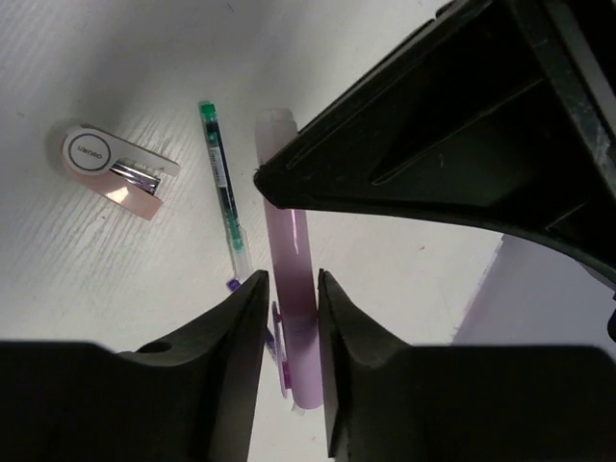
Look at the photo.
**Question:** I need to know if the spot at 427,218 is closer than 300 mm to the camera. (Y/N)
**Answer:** Y

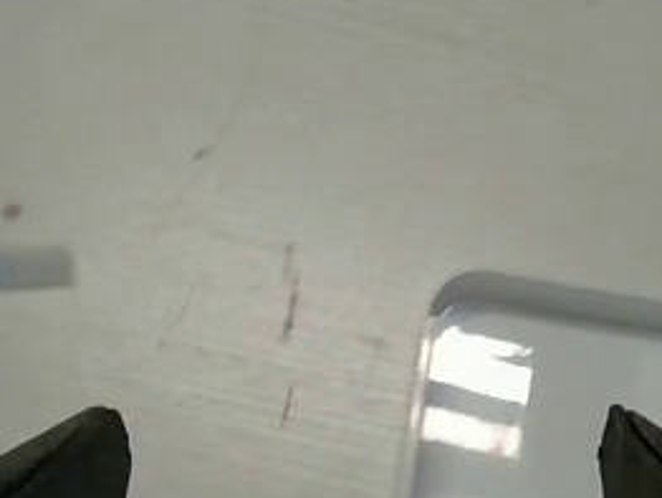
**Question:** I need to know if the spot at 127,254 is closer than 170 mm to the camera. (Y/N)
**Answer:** N

